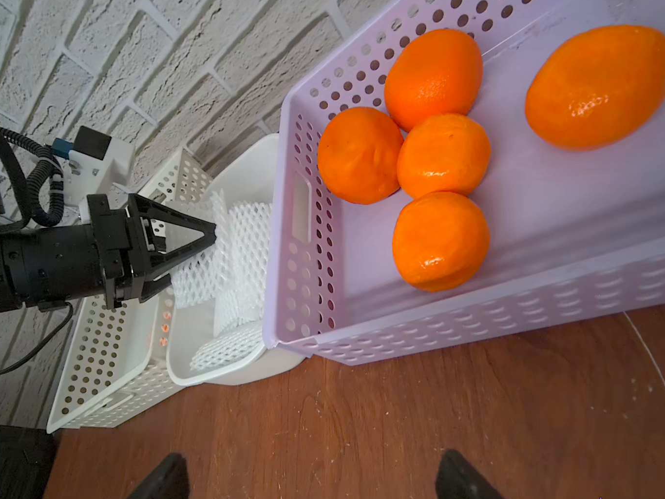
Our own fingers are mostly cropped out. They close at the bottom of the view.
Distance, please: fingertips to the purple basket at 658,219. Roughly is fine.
21 cm.

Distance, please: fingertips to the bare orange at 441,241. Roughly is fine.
15 cm.

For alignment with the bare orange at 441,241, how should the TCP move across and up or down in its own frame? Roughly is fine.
Right by 8 cm / up by 2 cm.

